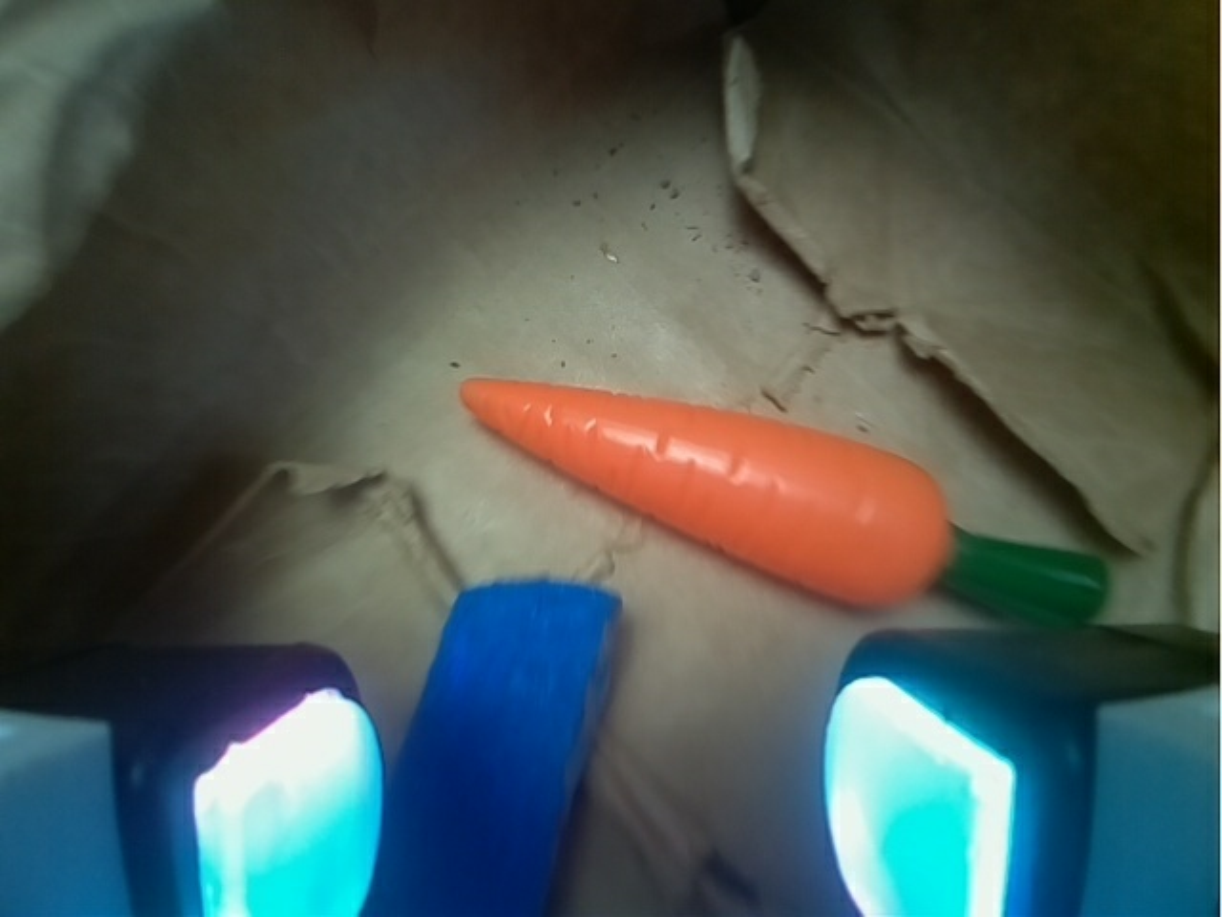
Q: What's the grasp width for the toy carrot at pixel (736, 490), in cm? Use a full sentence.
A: A gripper closing on the toy carrot at pixel (736, 490) needs an opening of about 2.7 cm.
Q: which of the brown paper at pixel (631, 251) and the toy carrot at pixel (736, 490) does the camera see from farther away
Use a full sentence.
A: Between the brown paper at pixel (631, 251) and the toy carrot at pixel (736, 490), the one lying at greater depth is the brown paper.
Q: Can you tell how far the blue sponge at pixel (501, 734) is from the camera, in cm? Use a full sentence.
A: Along the camera's viewing axis, the blue sponge at pixel (501, 734) is 9.5 cm out.
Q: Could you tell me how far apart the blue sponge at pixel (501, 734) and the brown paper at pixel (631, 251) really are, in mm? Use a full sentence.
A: Going straight from the blue sponge at pixel (501, 734) to the brown paper at pixel (631, 251) covers 104 mm.
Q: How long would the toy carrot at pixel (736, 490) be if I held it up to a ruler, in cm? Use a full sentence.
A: At its longest, the toy carrot at pixel (736, 490) measures roughly 12.2 cm.
